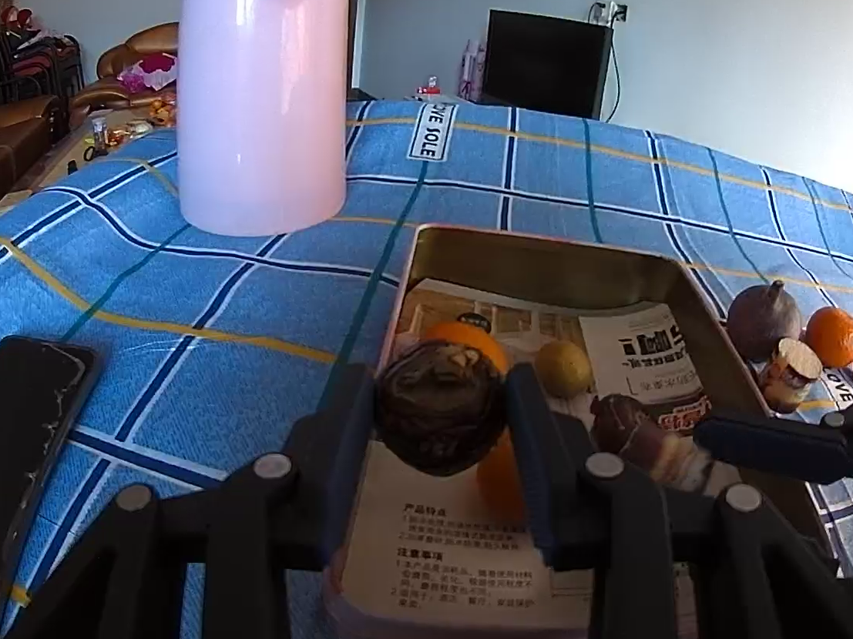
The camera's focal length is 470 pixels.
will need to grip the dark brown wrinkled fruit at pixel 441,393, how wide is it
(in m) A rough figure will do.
0.03
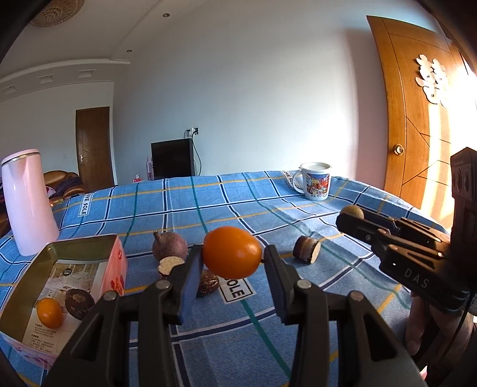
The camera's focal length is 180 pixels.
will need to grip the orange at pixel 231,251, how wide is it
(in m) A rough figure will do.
0.04
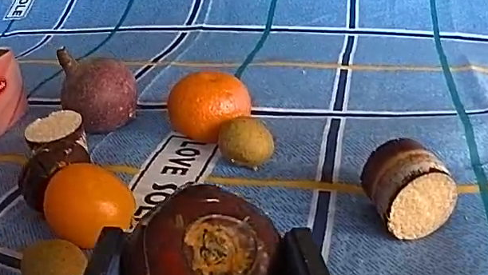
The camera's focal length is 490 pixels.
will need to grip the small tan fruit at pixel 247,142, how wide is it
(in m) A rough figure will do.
0.03
